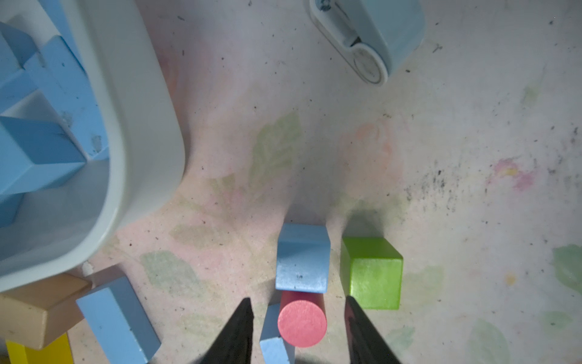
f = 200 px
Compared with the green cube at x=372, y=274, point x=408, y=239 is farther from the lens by 2.7 cm.
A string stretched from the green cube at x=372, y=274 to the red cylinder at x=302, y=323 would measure 4.9 cm.
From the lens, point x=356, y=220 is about 14.1 cm away.
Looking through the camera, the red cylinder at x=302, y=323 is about 12.2 cm away.
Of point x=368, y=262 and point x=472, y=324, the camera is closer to point x=368, y=262.
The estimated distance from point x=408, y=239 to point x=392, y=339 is 7.4 cm.
